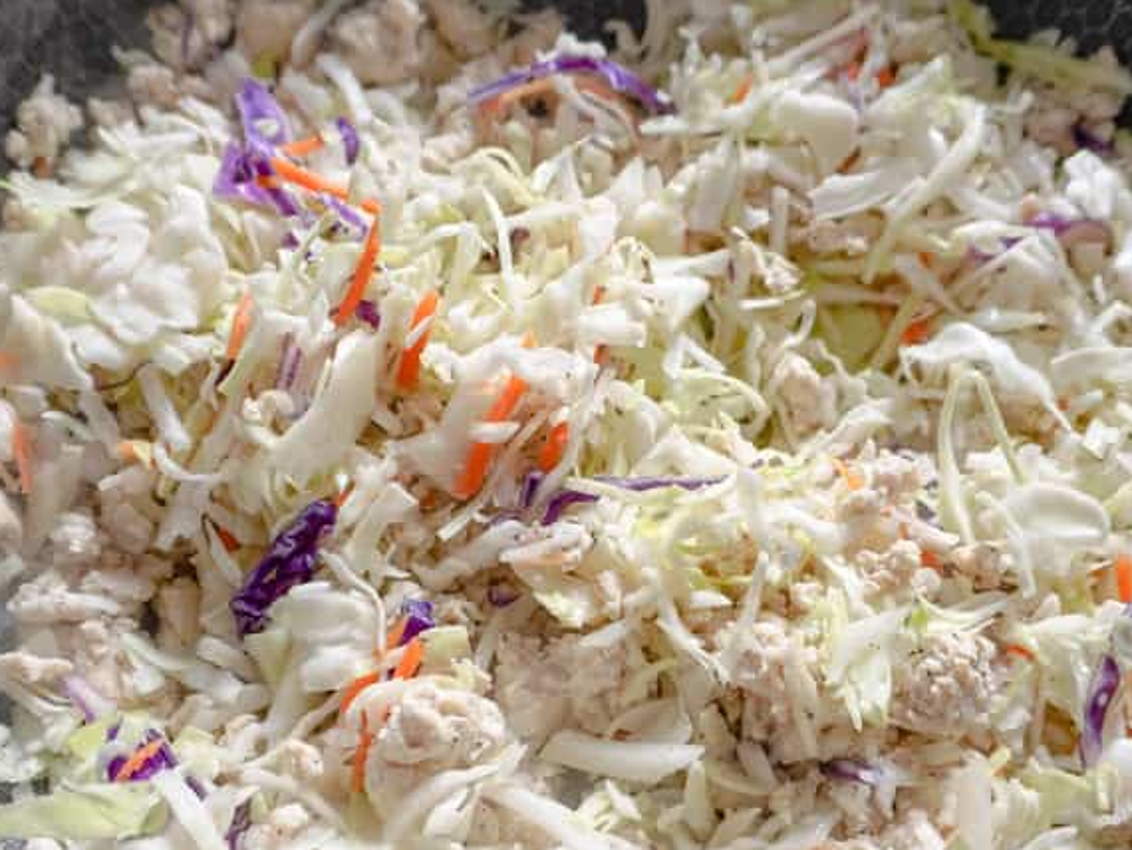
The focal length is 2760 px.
Any idea how far the point at (749,374) is from the purple cabbage shred at (580,64)?
8.8 cm
From where this photo was taken, how far away is the purple cabbage shred at (580,64)?
65.1 cm
Checking: how far is the point at (288,553) from my camera right now?
58.8 cm
Please report the distance between the lens and the point at (185,277).
61.3 cm
How long would a straight line from the point at (964,660) to the point at (185,277) be?
19.0 cm
Guess how far the point at (749,374) is from the lens.
62.3 cm
Can you tell how far the point at (964,660) is from the camera?
56.9 cm
